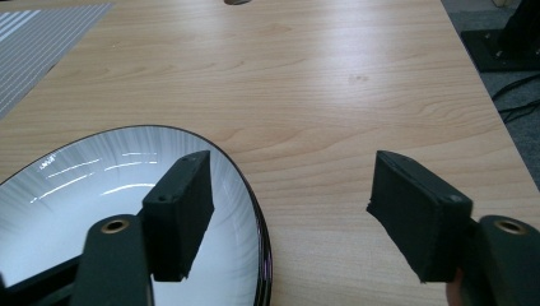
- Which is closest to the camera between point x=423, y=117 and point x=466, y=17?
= point x=423, y=117
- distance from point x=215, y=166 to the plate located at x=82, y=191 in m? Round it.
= 0.10
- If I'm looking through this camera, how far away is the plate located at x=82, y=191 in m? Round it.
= 0.19
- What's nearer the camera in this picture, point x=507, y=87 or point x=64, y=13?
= point x=64, y=13
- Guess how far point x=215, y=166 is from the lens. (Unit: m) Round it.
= 0.16
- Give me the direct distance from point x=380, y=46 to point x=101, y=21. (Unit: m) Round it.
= 0.40
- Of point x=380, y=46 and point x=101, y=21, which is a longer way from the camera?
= point x=101, y=21
